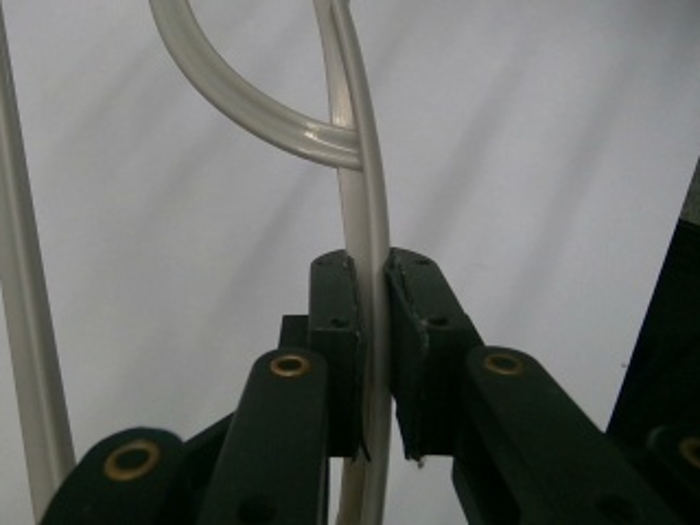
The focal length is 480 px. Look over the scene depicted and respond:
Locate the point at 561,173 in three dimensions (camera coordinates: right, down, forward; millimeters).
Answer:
(106, -45, 244)

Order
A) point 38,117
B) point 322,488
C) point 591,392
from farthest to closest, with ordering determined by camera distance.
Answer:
point 38,117 → point 591,392 → point 322,488

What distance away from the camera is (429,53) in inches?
10.90

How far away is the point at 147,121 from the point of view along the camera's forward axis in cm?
25.9

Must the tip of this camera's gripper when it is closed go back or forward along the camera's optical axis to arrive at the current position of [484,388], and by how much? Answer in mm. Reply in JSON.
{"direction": "back", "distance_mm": 45}

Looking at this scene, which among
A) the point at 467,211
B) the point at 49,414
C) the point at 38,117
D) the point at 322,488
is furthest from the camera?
the point at 38,117

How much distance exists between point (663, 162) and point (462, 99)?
0.105 metres

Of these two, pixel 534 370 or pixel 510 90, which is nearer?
pixel 534 370

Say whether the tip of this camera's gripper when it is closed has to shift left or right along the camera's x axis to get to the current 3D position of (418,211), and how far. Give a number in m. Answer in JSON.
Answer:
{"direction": "right", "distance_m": 0.030}

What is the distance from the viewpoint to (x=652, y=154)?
24.8cm

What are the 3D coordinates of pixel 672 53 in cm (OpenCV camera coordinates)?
(17.9, -11.7, 27.3)

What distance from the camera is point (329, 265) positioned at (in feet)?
0.324

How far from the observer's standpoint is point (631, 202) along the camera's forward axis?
23.7cm

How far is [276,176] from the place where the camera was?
245 millimetres

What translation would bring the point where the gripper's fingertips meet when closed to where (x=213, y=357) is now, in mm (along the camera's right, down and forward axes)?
(-65, 36, 95)

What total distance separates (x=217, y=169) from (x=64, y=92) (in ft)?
0.371

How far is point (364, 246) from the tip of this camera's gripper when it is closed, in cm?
1.8

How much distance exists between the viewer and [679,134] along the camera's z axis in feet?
0.828

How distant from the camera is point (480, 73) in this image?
0.270m

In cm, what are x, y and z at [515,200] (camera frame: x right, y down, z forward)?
(8.1, -3.1, 23.8)

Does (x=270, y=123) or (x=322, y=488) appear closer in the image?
(x=322, y=488)

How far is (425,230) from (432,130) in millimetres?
60

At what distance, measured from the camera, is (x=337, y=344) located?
77 millimetres

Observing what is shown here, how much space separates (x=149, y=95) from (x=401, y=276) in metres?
0.236

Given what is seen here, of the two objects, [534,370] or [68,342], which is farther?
[68,342]

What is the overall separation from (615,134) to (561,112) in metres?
0.029

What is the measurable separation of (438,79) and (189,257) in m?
0.168
